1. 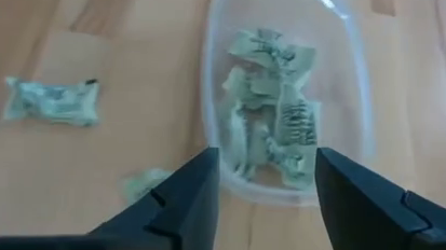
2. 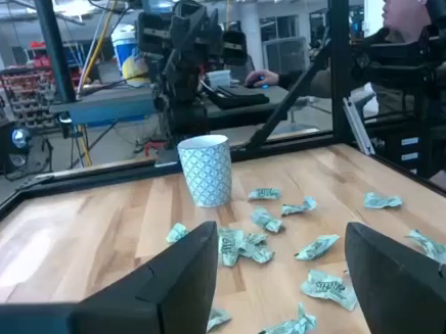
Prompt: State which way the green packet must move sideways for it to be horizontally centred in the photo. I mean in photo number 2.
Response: Left.

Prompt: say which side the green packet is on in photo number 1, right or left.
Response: Left.

